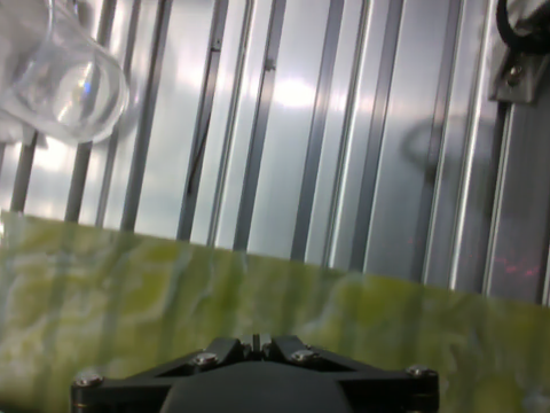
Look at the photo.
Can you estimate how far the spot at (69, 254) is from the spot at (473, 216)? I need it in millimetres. about 277mm
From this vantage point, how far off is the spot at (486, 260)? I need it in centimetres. about 34.6cm
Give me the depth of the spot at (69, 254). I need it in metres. about 0.359m
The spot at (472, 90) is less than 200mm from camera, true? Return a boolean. false
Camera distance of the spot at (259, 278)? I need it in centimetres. about 35.2cm
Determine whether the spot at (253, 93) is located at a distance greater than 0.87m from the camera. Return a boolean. false
